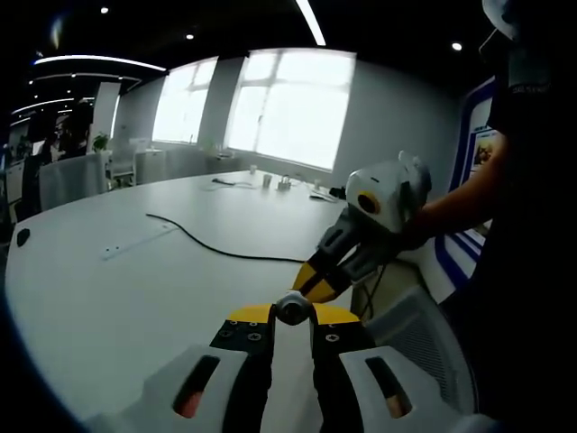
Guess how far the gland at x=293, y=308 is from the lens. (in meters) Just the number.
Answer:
0.12
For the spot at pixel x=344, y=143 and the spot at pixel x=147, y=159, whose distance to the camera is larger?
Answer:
spot at pixel x=147, y=159
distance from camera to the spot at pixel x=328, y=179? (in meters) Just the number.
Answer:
2.42
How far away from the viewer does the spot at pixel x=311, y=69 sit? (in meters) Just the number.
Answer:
2.08
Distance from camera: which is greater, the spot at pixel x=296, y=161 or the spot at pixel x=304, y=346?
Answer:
spot at pixel x=296, y=161
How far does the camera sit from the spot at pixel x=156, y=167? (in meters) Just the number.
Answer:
2.86
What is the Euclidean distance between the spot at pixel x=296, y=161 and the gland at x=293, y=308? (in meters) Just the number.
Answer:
2.58
